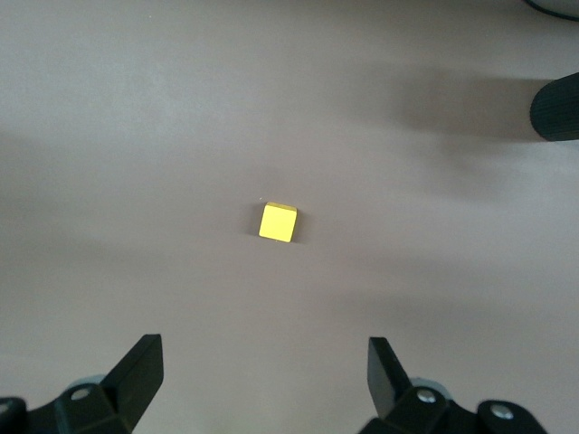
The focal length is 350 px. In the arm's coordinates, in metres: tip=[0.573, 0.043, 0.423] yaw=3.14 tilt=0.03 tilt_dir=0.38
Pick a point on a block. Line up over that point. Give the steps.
Block: at (278, 223)
Going straight down, the gripper lands at: (288, 226)
Gap right in the image ≈ -0.016 m
Gap up in the image ≈ 0.004 m
Image right, in the arm's axes = (cos(yaw), sin(yaw)) = (cos(3.14), sin(3.14)) = (-1.000, 0.002)
Image up, in the arm's axes = (-sin(yaw), cos(yaw)) = (-0.002, -1.000)
Move = gap right · image right + gap up · image up = -0.016 · (-1.000, 0.002) + 0.004 · (-0.002, -1.000) = (0.016, -0.004) m
Target = tip + move = (0.573, 0.043) + (0.016, -0.004) = (0.589, 0.039) m
Length of the move = √(0.016² + (-0.004)²) = 0.016 m
Already lined up (within 0.02 m)? 0.016 < 0.02, so yes
